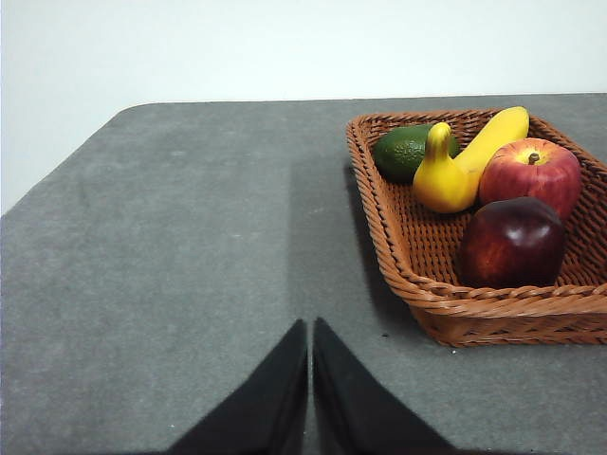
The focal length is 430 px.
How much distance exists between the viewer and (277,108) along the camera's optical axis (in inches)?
26.98

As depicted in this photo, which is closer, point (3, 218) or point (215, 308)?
point (215, 308)

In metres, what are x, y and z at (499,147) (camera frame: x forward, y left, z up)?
(0.380, -0.165, 0.071)

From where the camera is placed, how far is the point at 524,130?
406mm

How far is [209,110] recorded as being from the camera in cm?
68.2

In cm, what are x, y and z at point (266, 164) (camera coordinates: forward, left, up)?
(50.3, 5.1, 7.5)

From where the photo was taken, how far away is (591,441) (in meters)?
0.214

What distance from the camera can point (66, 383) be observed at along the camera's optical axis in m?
0.249

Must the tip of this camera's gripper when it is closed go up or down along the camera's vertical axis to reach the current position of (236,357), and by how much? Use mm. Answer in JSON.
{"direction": "down", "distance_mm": 50}

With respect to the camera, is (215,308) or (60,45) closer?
(215,308)

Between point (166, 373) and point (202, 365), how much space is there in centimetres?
2.1

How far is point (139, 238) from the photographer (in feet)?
1.232

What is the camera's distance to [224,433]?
7.1 centimetres

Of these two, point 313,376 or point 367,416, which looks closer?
point 367,416

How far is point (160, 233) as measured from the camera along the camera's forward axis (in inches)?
15.06

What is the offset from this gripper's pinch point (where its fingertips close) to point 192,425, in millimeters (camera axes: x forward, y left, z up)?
(103, 63, -74)

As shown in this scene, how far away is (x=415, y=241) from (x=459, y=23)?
489 millimetres

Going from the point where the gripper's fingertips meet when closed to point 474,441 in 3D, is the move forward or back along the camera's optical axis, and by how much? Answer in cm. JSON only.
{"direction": "forward", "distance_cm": 9.3}

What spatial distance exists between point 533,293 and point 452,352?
6.9 cm

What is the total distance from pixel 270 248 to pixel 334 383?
10.90 inches

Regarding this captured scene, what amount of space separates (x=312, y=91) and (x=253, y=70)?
10.1 centimetres

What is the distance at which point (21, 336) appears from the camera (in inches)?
11.04

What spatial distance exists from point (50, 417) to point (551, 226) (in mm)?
302

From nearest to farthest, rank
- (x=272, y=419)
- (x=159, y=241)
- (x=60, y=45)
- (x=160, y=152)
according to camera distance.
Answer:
(x=272, y=419)
(x=159, y=241)
(x=160, y=152)
(x=60, y=45)

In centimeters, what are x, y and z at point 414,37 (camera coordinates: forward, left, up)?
(68.3, -16.4, 30.2)

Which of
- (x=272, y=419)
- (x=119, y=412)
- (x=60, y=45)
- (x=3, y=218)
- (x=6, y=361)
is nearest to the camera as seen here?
(x=272, y=419)

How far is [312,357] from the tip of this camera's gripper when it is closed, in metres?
0.134
